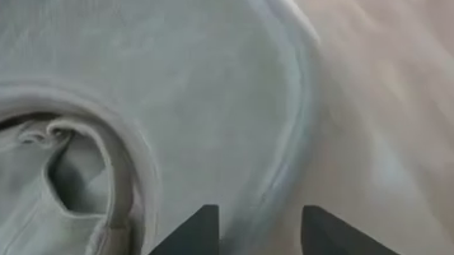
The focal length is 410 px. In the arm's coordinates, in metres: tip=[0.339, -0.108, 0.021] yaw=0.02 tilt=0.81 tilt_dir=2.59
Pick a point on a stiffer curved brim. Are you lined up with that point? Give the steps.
Stiffer curved brim: pixel (135, 63)
Where the gripper would land, going straight down: (327, 217)
Error right in the image ≈ -0.066 m
Error up in the image ≈ 0.057 m
Image right, in the arm's axes = (cos(yaw), sin(yaw)) = (cos(0.02), sin(0.02)) = (1.000, 0.020)
Image up, in the arm's axes = (-sin(yaw), cos(yaw)) = (-0.020, 1.000)
Move = error right · image right + error up · image up = -0.066 · (1.000, 0.020) + 0.057 · (-0.020, 1.000) = (-0.067, 0.056) m
New position = tip + move = (0.339, -0.108) + (-0.067, 0.056) = (0.272, -0.052) m
Length of the move = √((-0.067)² + 0.056²) = 0.087 m
Lined up (within 0.02 m)? 0.087 ≥ 0.02, so no
